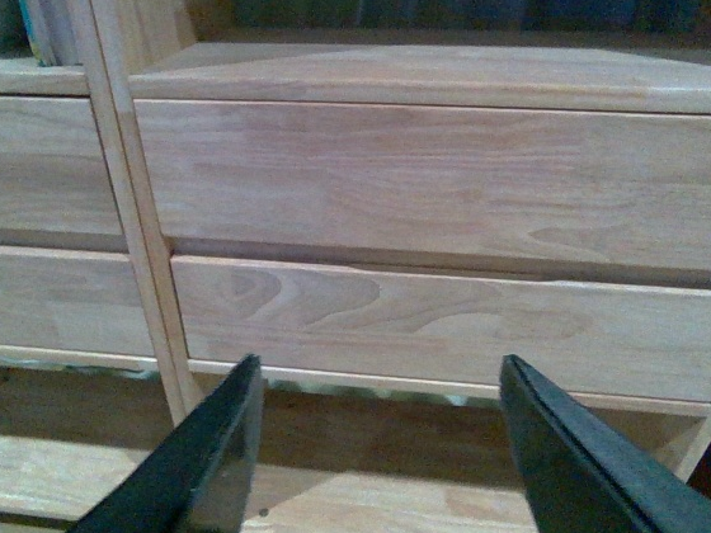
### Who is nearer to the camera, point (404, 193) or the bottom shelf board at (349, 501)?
point (404, 193)

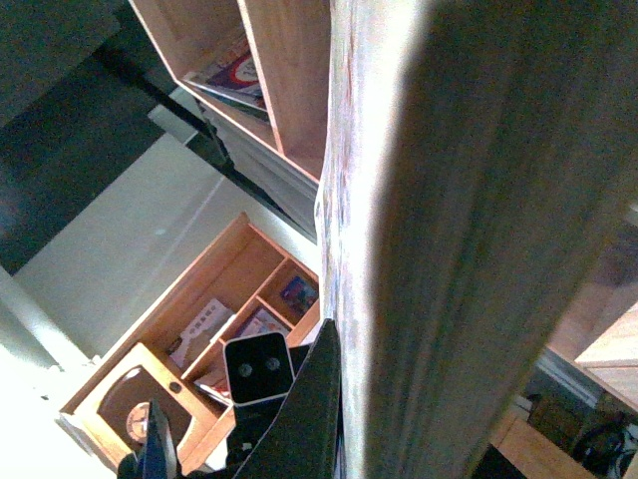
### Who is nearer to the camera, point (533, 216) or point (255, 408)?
point (533, 216)

